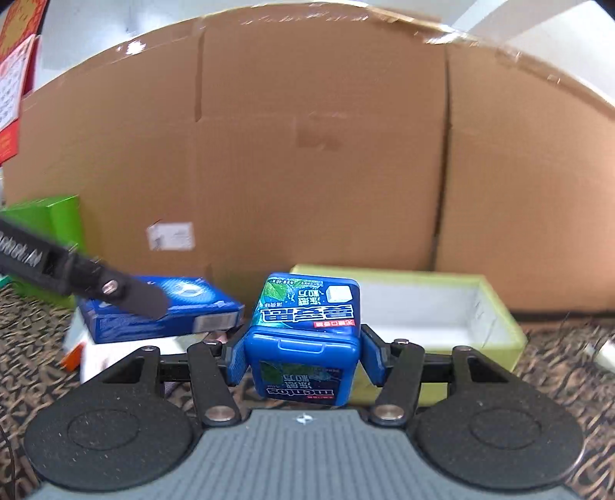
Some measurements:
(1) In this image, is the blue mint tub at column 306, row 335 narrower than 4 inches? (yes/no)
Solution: yes
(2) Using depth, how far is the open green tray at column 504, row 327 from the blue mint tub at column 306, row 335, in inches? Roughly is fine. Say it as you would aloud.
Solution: eleven inches
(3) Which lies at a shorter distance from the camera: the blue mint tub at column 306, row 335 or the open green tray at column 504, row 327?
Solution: the blue mint tub
